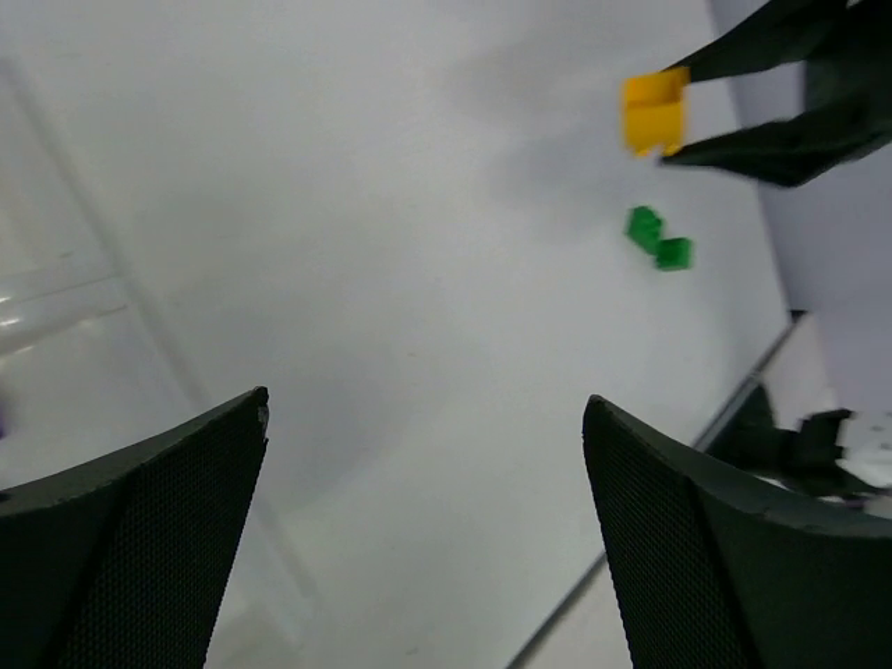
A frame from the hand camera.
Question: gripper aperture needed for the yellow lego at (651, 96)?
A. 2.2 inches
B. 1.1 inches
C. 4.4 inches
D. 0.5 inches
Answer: B.

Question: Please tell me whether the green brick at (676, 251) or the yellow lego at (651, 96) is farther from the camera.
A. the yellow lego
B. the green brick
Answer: B.

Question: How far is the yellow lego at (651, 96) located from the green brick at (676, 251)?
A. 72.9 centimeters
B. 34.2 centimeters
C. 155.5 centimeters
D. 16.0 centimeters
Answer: B.

